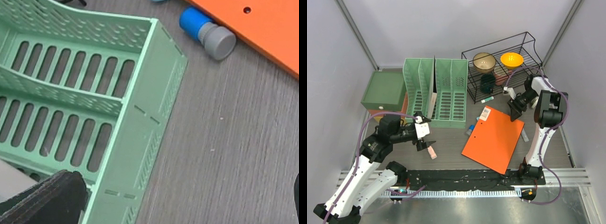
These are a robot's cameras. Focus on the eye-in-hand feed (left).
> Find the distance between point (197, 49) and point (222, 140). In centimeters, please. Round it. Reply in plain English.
Measured in 3D, the distance from point (197, 49) to point (222, 140) is 11 centimeters.
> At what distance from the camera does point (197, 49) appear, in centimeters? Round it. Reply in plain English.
In this image, the depth of point (197, 49) is roughly 42 centimeters.
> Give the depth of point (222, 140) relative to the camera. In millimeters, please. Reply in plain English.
In camera coordinates, point (222, 140) has a depth of 378 millimeters.
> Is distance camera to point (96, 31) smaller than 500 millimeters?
yes
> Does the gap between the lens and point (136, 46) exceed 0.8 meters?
no
